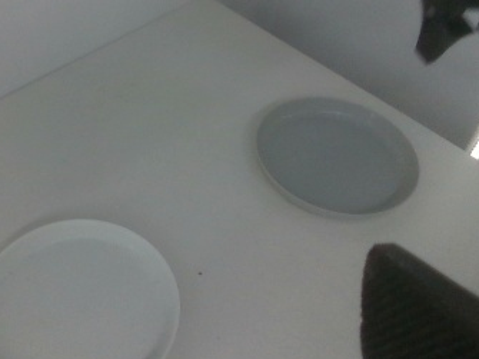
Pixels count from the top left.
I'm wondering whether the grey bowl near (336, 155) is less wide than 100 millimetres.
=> No.
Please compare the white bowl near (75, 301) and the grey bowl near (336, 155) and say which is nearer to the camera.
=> The white bowl.
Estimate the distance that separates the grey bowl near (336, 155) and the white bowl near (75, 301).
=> Approximately 0.347 metres.
